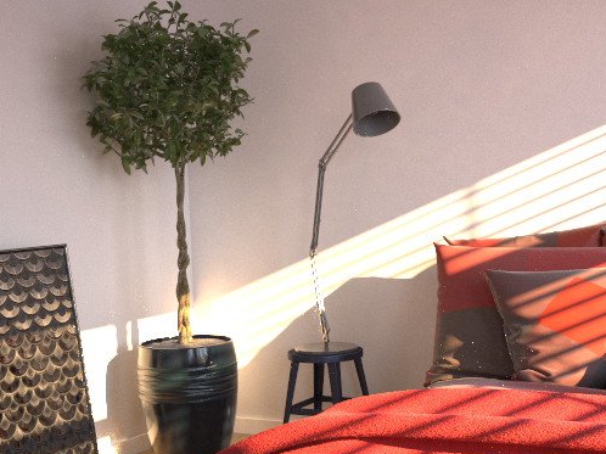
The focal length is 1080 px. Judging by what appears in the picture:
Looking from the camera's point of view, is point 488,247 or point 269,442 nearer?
point 269,442

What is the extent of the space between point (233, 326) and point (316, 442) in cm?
253

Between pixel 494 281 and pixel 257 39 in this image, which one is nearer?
pixel 494 281

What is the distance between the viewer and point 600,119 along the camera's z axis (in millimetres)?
4359

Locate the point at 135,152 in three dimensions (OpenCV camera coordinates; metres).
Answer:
(-0.71, -0.32, 4.69)

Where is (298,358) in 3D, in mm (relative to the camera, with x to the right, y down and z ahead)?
(-17, 567, 4645)

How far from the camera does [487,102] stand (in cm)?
460

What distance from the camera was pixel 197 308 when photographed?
544 centimetres

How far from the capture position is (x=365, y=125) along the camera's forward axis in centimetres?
429

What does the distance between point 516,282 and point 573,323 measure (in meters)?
0.27

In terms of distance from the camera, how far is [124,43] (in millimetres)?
4371

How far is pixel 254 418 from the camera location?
5.30 m

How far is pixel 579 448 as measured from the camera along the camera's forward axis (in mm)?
2445

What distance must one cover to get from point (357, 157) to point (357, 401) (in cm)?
195

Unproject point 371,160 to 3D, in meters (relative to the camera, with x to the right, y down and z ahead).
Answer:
(0.31, -0.30, 4.90)

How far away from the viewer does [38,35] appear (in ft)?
14.9

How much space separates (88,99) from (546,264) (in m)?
2.14

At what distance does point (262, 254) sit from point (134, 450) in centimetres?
109

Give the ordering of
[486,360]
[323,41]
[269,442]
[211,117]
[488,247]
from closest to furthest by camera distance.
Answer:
[269,442], [486,360], [488,247], [211,117], [323,41]

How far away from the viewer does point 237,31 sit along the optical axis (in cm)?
522

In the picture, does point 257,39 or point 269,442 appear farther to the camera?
point 257,39

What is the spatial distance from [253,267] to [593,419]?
8.99 ft

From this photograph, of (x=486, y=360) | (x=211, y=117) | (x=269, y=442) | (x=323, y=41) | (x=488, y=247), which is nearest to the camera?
(x=269, y=442)
